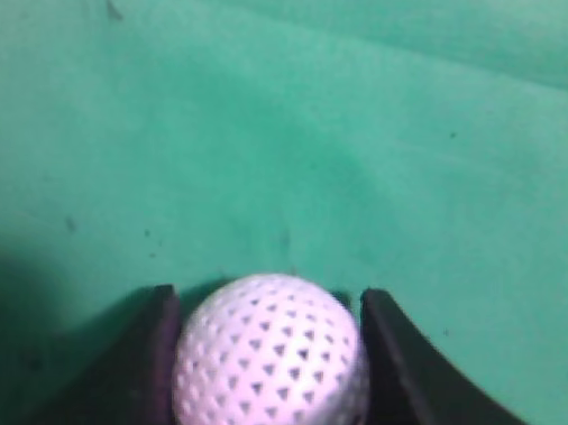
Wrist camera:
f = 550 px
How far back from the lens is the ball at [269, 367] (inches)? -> Roughly 4.0 in
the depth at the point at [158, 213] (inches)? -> Roughly 5.2 in
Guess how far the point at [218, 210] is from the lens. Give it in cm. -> Roughly 13.2 cm
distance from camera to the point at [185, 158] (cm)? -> Roughly 12.8 cm
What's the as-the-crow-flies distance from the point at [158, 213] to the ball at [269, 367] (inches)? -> Roughly 1.9 in
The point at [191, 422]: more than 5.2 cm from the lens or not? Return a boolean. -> True
